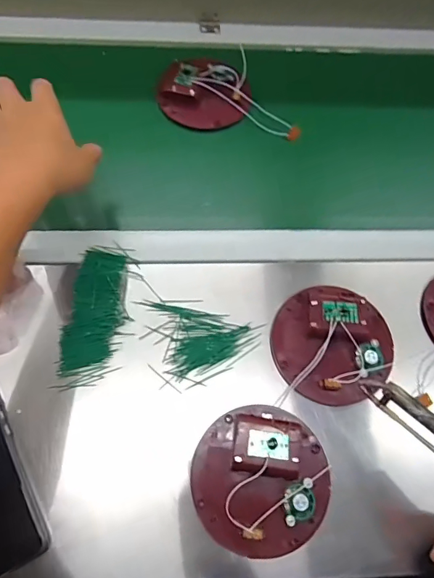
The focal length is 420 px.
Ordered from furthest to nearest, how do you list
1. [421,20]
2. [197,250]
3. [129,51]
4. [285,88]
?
1. [285,88]
2. [421,20]
3. [129,51]
4. [197,250]

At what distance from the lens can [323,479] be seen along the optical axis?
0.37 meters

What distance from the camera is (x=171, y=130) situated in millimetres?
597

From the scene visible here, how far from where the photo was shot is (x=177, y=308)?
0.44m

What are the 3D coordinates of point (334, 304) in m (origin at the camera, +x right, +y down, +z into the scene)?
(0.119, 0.016, 0.424)

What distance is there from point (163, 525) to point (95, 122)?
536 mm

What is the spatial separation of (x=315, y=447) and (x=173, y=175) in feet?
1.38

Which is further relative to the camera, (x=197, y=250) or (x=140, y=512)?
(x=140, y=512)

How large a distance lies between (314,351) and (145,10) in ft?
1.71

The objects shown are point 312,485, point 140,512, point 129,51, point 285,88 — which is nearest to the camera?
point 312,485

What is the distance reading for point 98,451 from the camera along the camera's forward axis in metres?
0.54

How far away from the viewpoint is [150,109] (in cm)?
58.9

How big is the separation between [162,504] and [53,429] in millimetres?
168

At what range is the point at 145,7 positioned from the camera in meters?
0.58

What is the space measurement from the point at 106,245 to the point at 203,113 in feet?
0.73

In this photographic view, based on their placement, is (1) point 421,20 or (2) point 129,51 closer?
(2) point 129,51

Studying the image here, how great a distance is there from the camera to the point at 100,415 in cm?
54.3

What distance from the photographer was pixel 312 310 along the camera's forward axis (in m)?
0.42

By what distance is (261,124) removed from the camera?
0.54m

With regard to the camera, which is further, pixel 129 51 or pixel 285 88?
pixel 285 88

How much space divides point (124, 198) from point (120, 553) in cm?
45.8

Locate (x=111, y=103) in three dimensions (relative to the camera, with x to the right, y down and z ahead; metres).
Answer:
(-0.145, -0.256, 0.580)

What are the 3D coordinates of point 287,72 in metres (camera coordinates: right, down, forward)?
(0.170, -0.522, 1.010)
